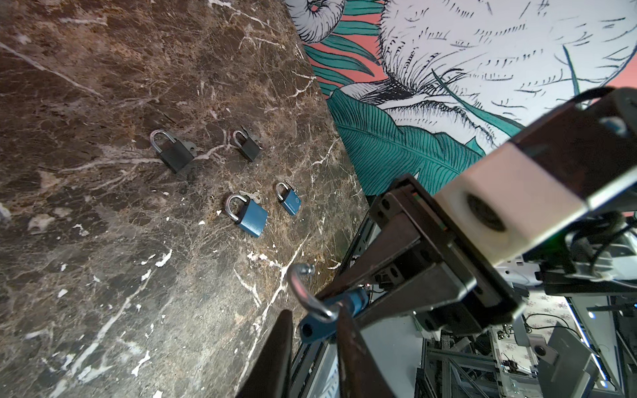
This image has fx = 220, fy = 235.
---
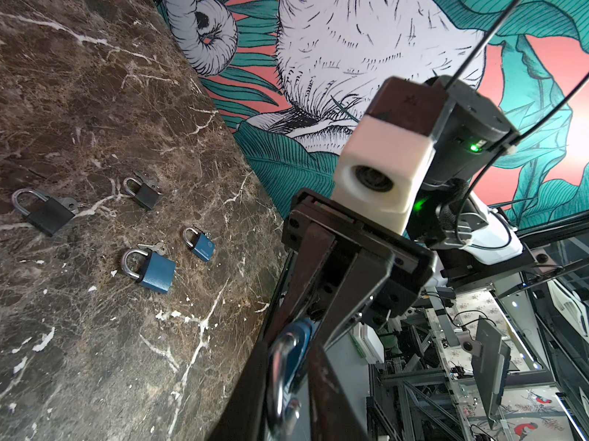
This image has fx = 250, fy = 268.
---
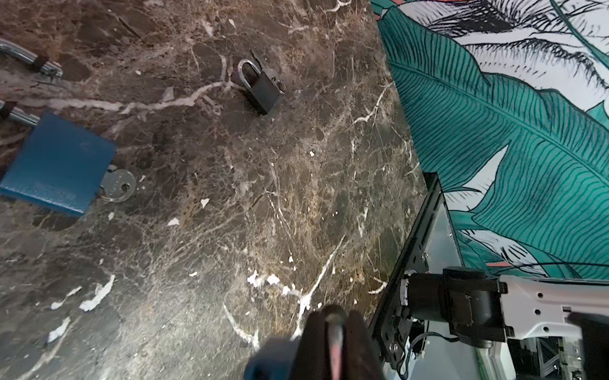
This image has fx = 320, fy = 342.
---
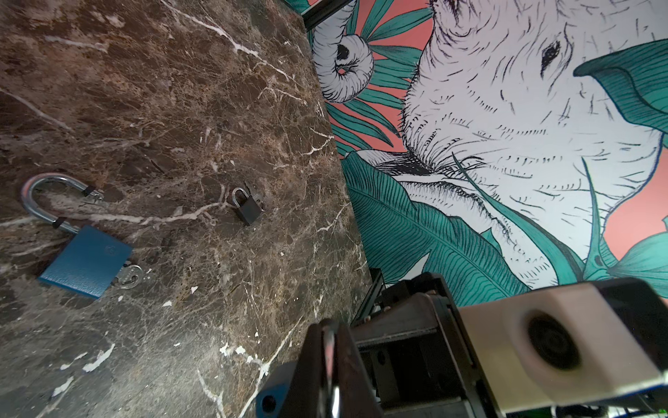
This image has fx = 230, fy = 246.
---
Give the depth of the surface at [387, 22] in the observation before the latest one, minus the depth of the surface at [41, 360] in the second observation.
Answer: 39.2 centimetres
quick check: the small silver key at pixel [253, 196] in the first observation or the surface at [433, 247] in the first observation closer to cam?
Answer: the surface at [433, 247] in the first observation
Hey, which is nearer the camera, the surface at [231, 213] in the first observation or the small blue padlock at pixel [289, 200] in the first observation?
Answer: the surface at [231, 213] in the first observation
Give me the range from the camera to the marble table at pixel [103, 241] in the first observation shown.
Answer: approx. 21.9 centimetres
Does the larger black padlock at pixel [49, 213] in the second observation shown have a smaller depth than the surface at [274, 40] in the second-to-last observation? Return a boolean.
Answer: true
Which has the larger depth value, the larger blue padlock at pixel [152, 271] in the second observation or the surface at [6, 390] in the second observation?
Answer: the larger blue padlock at pixel [152, 271] in the second observation
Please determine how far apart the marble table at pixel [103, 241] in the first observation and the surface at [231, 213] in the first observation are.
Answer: approx. 13.7 centimetres
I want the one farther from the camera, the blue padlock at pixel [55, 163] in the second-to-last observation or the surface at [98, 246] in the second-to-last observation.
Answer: the surface at [98, 246] in the second-to-last observation
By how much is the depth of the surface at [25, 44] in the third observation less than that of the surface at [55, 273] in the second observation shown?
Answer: 6.5 centimetres
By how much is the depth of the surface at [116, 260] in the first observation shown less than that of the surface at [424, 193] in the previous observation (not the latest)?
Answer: 42.2 centimetres
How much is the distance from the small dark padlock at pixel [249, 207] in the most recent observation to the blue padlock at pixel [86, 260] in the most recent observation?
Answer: approx. 17.5 centimetres
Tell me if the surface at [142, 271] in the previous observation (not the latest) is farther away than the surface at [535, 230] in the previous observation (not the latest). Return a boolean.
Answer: false
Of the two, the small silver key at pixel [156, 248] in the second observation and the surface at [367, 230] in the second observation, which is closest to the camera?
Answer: the surface at [367, 230] in the second observation
